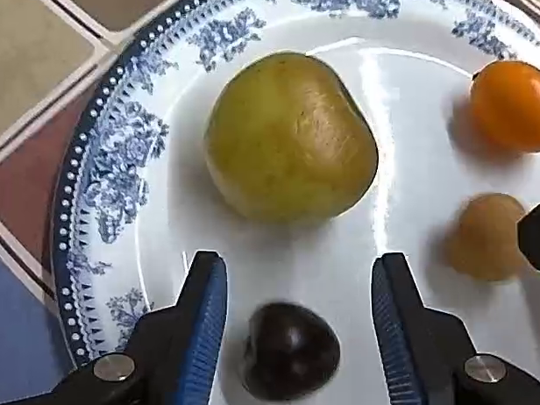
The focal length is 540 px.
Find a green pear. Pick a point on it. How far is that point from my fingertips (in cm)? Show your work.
Where the fingertips would meet: pixel (298, 272), depth ≈ 13.1 cm
Green pear: pixel (293, 151), depth ≈ 13.6 cm
Ahead = object depth − fingertip depth = 13.6 − 13.1 = 0.5 cm
Right of the fingertips ≈ -0.1 cm
Down from the fingertips ≈ -3.0 cm
Distance = √(ahead² + right² + down²) = √(0.5² + (-0.1)² + (-3.0)²) = 3.0 cm
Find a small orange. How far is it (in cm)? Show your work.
Location: (516, 103)
Edges: (518, 60), (518, 151)
Size in the image = 151 − 60 = 91 px
Actual size ≈ 3.2 cm
Distance = focal length × actual size / size in the image = 540 × 3.2 / 91 = 19.0 cm
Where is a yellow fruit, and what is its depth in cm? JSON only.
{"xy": [482, 246], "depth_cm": 16.1}
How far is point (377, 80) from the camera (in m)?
0.196
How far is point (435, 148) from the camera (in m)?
0.188
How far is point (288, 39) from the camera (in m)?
0.194
